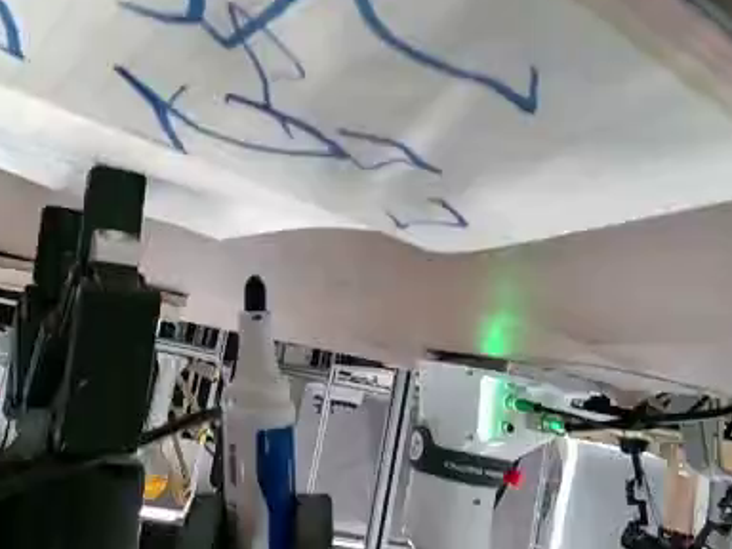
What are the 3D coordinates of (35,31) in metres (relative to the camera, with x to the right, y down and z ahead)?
(-0.068, -0.050, 0.146)

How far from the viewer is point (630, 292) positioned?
1.155 ft

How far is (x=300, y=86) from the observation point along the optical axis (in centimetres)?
15.1

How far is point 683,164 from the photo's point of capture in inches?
6.27

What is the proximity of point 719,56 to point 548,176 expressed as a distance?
53 millimetres

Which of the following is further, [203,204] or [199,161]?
[203,204]

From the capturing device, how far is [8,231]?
548 mm

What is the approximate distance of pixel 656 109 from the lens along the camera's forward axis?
0.457 ft

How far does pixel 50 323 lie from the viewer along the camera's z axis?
25.9 centimetres

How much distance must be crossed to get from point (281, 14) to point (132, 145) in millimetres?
116

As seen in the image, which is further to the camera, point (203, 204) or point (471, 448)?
point (471, 448)

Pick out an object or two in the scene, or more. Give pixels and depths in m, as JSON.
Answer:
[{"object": "marker", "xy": [258, 445], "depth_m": 0.140}]

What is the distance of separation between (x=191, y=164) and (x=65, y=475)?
0.409 ft

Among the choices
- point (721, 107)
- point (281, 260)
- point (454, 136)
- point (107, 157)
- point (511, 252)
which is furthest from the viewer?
point (281, 260)

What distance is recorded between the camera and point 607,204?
18.5 centimetres

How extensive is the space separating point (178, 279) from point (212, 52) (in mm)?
533

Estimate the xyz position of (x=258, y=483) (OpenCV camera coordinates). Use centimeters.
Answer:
(-2.1, 4.0, 14.1)

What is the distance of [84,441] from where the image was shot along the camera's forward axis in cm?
23.3
